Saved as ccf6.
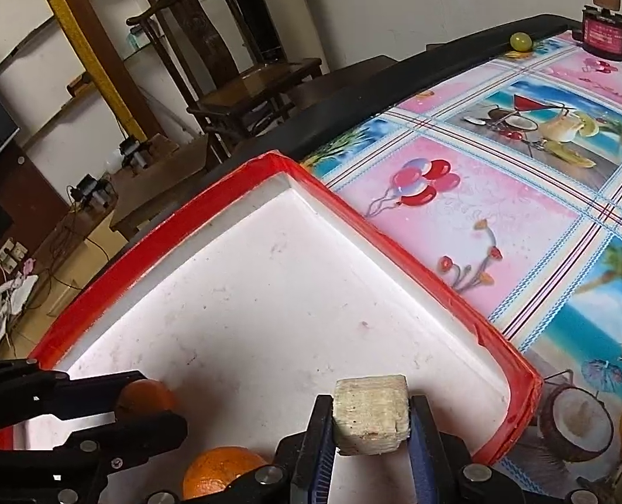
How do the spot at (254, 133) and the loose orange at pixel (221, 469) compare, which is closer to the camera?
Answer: The loose orange at pixel (221, 469).
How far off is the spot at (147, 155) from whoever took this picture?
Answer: 154.6 cm.
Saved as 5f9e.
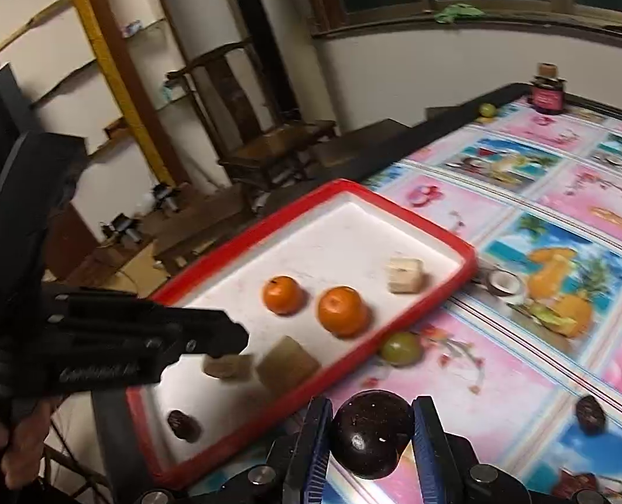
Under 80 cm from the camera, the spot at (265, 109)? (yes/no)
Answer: No.
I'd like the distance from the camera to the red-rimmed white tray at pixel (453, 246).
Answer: 28.5 cm.
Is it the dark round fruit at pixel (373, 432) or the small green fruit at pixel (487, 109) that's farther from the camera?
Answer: The small green fruit.
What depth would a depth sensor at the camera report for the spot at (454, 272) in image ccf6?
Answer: 16.1 cm.
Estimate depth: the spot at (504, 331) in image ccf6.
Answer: 13.3 cm.
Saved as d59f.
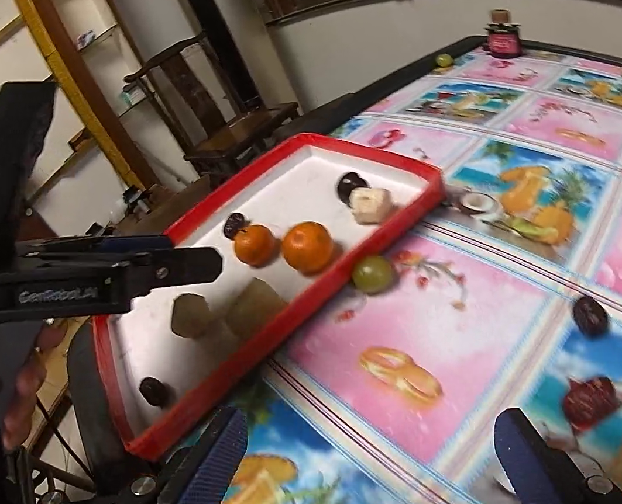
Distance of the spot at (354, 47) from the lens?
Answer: 162.0 cm.
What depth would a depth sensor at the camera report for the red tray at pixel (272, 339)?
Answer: 21.5 cm.
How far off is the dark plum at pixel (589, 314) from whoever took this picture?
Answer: 14.7 cm.
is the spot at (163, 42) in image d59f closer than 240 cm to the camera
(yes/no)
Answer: Yes.
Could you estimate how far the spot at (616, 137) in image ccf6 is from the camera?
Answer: 18.5 cm.
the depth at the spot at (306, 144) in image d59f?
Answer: 40.5 cm.
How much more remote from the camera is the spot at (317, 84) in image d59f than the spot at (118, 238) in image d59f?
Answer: 177.5 cm.
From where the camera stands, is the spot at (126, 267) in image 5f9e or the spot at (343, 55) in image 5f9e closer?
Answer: The spot at (126, 267) in image 5f9e.
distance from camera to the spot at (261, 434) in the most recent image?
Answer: 19.1 cm.
